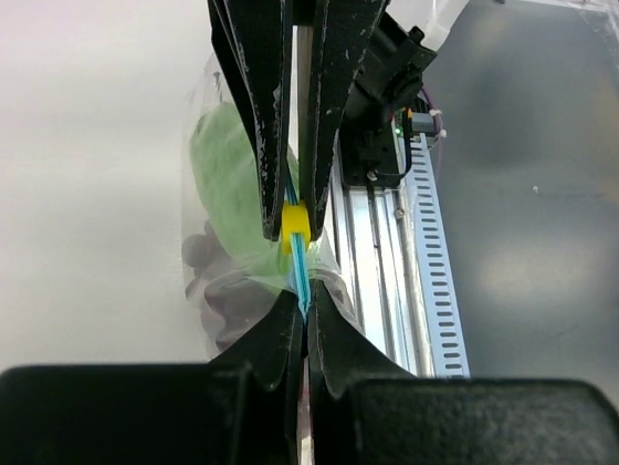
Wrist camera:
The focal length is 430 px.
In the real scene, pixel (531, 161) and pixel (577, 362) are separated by 10.3 in, point to point.
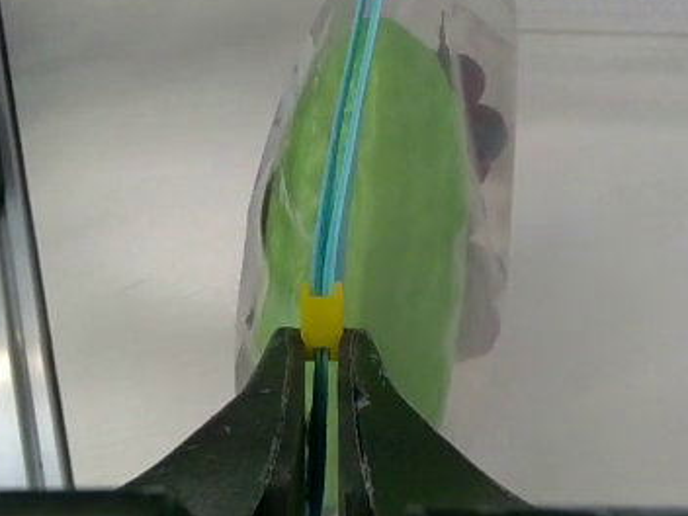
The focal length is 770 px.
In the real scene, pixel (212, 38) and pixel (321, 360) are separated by 18.6 in, point to point.
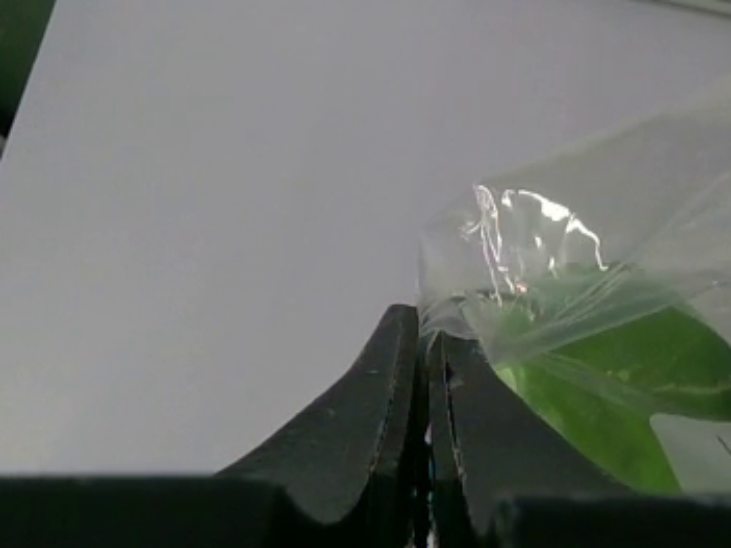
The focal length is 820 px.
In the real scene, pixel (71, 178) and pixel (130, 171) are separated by 2.6 in, point to point.
